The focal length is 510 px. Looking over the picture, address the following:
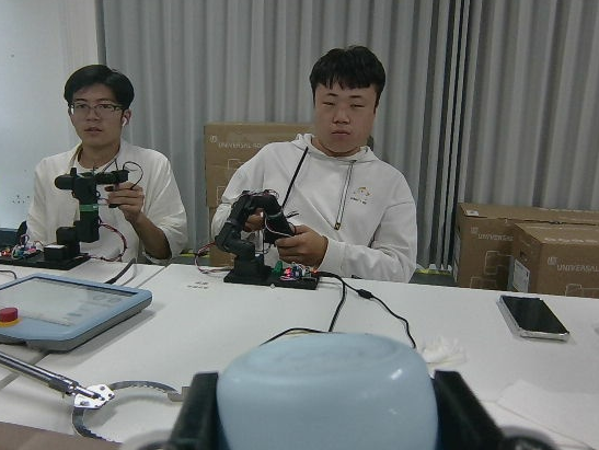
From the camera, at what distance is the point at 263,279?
1078mm

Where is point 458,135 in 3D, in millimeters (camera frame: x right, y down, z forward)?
(973, -552, 3138)

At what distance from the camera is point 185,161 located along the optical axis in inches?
136.16

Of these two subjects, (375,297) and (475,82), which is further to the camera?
(475,82)

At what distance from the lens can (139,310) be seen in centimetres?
91.0

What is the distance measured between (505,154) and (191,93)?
6.669 feet

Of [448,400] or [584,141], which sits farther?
[584,141]

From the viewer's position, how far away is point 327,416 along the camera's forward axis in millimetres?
116

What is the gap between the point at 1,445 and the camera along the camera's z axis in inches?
18.14

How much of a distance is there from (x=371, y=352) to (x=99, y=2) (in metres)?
3.751

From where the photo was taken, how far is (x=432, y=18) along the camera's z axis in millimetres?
3035

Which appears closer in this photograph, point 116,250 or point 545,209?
point 116,250

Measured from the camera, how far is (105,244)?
1.375 metres

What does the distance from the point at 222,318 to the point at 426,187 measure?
2.550 meters

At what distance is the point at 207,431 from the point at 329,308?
84.9 centimetres

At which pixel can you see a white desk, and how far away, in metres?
(264, 322), 0.898 metres

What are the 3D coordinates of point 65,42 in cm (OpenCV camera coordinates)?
(-157.8, -123.2, 336.5)

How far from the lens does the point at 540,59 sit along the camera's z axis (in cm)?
297.0
